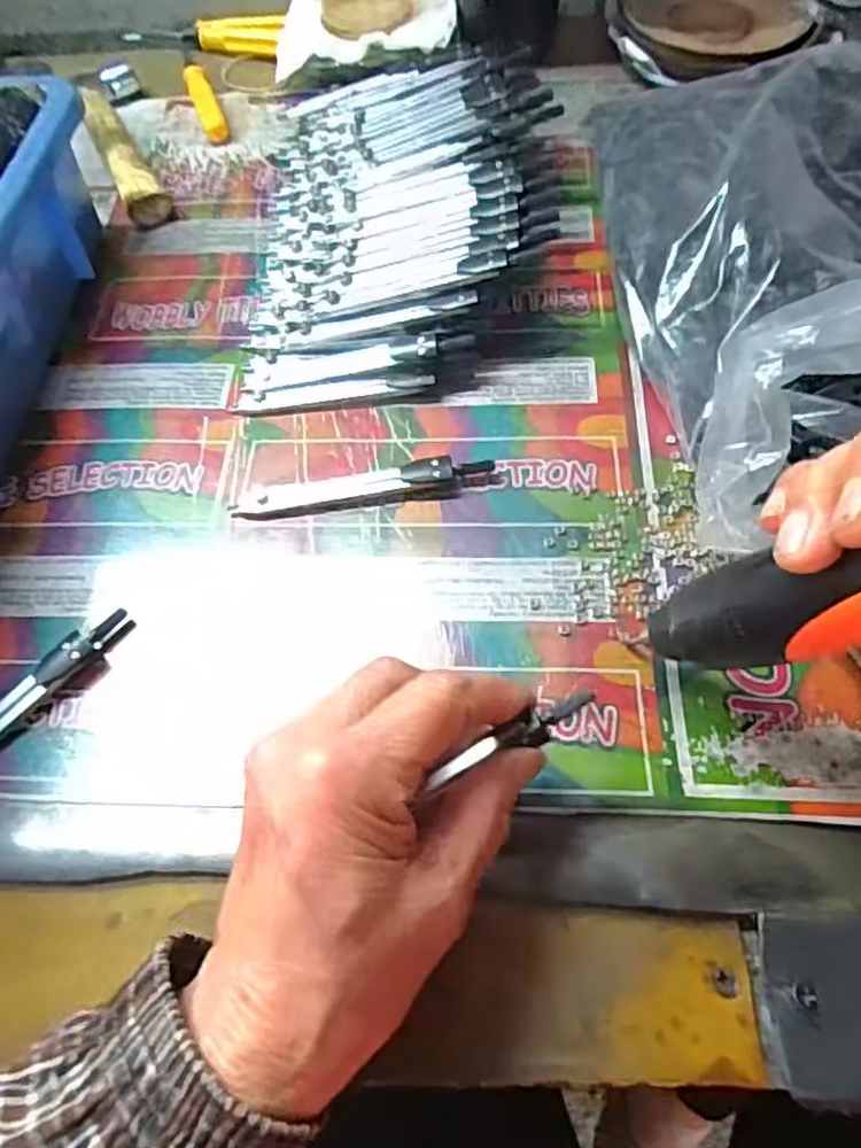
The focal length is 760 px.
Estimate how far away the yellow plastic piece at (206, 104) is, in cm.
49.4
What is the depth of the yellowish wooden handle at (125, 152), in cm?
46.2
